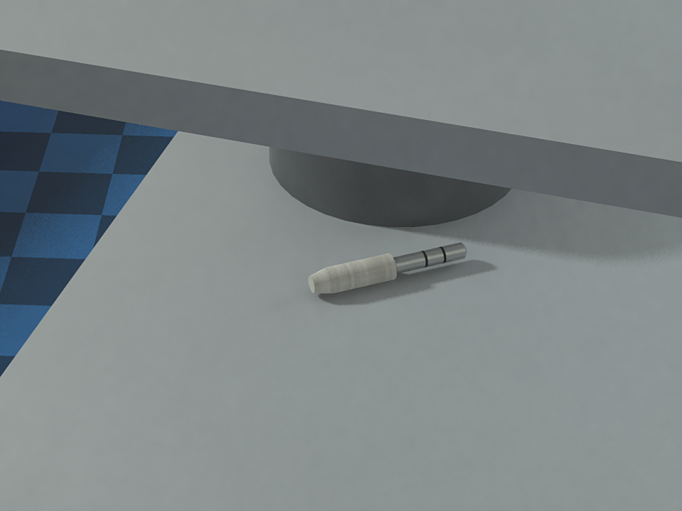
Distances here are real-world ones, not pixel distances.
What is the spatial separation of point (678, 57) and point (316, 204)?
0.932 feet

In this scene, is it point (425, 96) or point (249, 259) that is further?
point (249, 259)

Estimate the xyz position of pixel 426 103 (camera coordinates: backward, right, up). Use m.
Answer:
(-0.433, 0.020, 0.036)

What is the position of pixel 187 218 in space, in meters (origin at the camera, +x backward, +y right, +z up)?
(-0.716, -0.060, 0.014)

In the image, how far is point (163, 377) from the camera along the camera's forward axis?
0.636 m

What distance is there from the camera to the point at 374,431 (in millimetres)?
614

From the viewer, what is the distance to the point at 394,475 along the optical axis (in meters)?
0.596

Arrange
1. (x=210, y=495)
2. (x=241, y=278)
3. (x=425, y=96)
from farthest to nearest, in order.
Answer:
(x=241, y=278) → (x=210, y=495) → (x=425, y=96)

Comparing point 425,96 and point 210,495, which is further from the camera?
point 210,495

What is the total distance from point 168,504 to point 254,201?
6.92 inches

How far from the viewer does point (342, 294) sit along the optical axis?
0.676 m

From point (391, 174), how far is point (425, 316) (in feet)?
0.207

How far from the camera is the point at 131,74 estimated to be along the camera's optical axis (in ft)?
1.460

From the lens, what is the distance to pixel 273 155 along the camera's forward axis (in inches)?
29.00

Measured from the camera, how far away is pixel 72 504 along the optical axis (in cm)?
58.3

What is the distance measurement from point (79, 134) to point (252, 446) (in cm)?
23.6

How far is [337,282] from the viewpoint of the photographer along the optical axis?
2.202 feet

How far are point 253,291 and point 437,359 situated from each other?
7.7 centimetres

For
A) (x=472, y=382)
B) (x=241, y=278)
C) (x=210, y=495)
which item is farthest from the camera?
(x=241, y=278)

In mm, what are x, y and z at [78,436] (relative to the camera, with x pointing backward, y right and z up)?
(-610, -87, -60)

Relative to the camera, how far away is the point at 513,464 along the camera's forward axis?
1.973ft

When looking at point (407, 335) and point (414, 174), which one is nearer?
point (407, 335)

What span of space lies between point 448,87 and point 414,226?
275mm
